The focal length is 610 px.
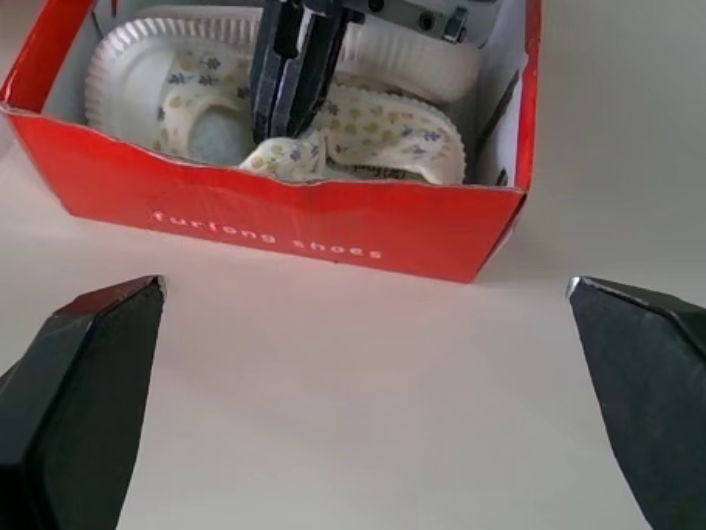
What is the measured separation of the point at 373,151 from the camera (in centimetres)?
25.5

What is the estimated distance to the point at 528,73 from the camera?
0.762 ft

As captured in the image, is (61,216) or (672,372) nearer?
(672,372)

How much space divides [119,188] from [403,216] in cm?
11.1

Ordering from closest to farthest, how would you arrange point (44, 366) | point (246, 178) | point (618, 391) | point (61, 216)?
point (44, 366), point (618, 391), point (246, 178), point (61, 216)

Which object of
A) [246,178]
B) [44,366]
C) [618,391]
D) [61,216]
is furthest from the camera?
[61,216]

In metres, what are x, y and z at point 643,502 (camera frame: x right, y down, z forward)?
(0.038, 0.031, 0.081)

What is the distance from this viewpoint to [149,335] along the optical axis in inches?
3.63

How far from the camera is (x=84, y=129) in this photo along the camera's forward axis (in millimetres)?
202

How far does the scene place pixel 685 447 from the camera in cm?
7.3

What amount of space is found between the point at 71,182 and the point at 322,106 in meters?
0.107

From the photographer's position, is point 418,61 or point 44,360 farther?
point 418,61

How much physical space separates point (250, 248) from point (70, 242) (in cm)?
8.1

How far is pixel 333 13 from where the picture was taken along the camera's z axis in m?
0.207

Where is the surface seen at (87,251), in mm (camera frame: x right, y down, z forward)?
(-118, -6, 264)

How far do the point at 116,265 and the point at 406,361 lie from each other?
0.132 m

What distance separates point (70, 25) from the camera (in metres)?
0.238

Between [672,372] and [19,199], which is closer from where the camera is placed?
[672,372]

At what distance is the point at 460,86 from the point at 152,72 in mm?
132

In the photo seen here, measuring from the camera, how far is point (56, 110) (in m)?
0.234

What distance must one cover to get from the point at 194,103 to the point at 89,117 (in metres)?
0.046

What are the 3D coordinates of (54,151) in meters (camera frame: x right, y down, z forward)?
(-0.111, -0.042, 0.220)

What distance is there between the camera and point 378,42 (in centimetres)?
26.4
